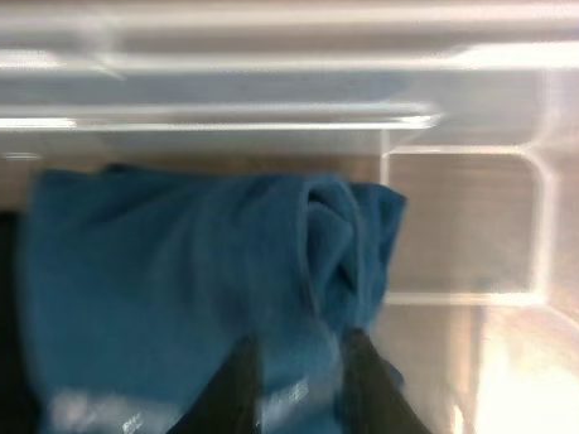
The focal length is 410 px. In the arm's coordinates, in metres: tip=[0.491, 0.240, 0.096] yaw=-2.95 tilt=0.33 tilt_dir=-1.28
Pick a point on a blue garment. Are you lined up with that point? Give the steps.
Blue garment: pixel (164, 270)
Going straight down, the gripper lands at: (286, 328)
Offset right in the picture ≈ -0.036 m
Offset up in the picture ≈ 0.013 m
Picture right, in the arm's axes = (cos(yaw), sin(yaw)) = (cos(-2.95), sin(-2.95)) = (-0.982, -0.190)
Picture up, in the arm's axes = (-sin(yaw), cos(yaw)) = (0.190, -0.982)
Move = offset right × picture right + offset up × picture up = -0.036 × (-0.982, -0.190) + 0.013 × (0.190, -0.982) = (0.038, -0.006) m
Target = tip + move = (0.491, 0.240) + (0.038, -0.006) = (0.529, 0.234) m
Distance to move = √(0.038² + (-0.006)²) = 0.038 m
Lined up (within 0.02 m)? 0.038 ≥ 0.02, so no
